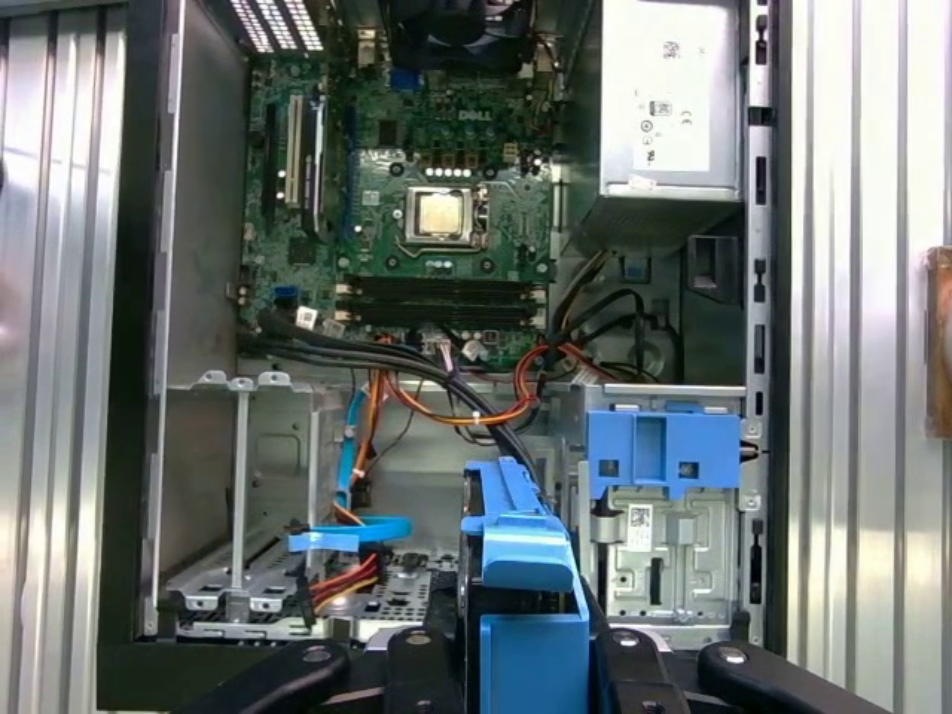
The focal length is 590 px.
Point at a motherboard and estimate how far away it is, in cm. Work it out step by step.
Pixel: (397, 197)
Endpoints: (246, 208), (550, 220)
Size in pixels = √((550 - 246)² + (220 - 208)²) = 304 px
Actual size ≈ 24.1 cm
Distance = focal length × actual size / size in pixels = 590 × 24.1 / 304 = 46.8 cm
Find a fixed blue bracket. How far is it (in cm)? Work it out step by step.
Pixel: (679, 449)
Endpoints: (586, 452), (738, 452)
Size in pixels = 738 - 586 = 152 px
Actual size ≈ 8.1 cm
Distance = focal length × actual size / size in pixels = 590 × 8.1 / 152 = 31.4 cm
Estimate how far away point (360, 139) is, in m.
0.467
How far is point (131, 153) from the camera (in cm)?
30.6
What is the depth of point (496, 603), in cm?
11.4
